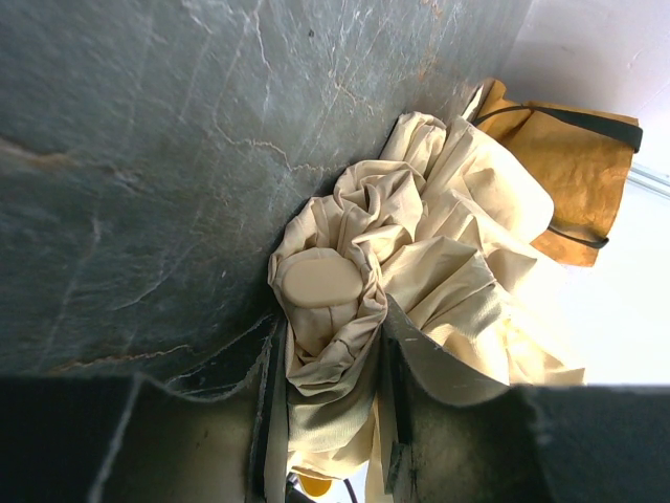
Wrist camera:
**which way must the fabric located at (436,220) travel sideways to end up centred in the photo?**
left

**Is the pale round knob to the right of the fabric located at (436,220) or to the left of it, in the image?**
left

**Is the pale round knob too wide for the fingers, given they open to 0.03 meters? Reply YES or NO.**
NO

